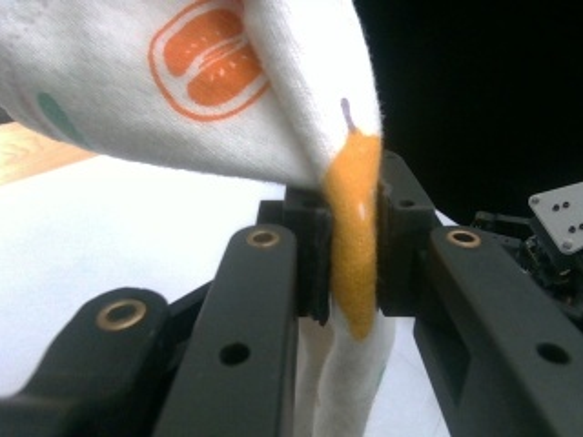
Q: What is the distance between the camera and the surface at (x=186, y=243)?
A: ~358 mm.
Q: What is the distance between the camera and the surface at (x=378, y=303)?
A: ~95 mm.
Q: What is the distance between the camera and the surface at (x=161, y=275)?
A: ~326 mm.
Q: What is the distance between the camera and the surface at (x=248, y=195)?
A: ~429 mm.
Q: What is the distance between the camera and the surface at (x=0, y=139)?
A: ~398 mm.
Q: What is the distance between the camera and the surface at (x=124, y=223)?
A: ~352 mm.
